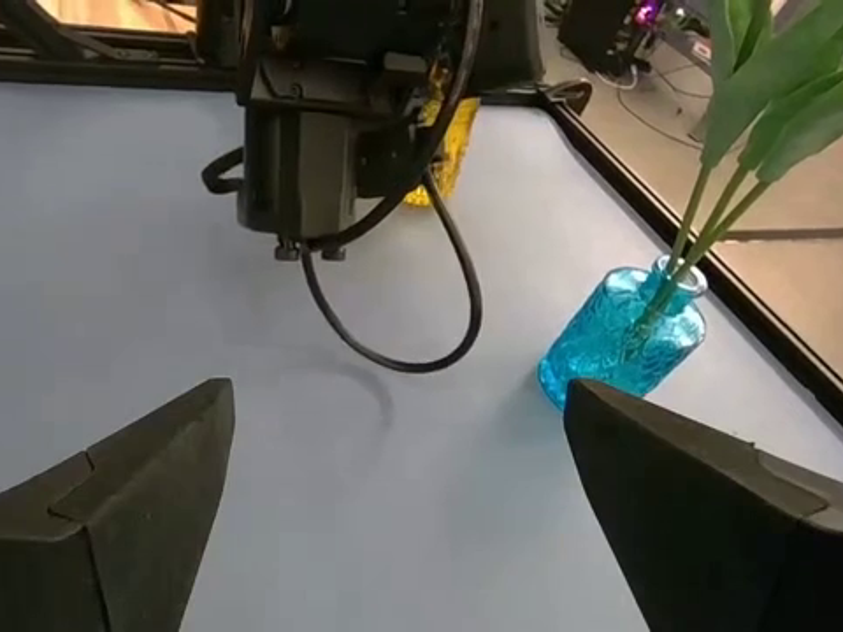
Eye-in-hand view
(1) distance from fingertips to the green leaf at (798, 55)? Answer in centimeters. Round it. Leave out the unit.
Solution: 18
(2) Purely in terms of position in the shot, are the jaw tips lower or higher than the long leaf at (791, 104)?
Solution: lower
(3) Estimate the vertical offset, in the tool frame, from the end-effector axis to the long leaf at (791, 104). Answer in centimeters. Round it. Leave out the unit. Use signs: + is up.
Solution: 5
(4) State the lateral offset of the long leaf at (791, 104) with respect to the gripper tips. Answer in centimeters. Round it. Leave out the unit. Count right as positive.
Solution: 13
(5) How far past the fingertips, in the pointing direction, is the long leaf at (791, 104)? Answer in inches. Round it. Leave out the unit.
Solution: 4
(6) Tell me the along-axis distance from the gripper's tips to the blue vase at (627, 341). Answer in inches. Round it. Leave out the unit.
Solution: 8
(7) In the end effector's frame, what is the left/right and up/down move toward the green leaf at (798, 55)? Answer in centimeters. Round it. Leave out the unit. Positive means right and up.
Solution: [13, 7]
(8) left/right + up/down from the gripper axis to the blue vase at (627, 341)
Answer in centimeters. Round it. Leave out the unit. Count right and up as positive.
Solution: [14, -7]
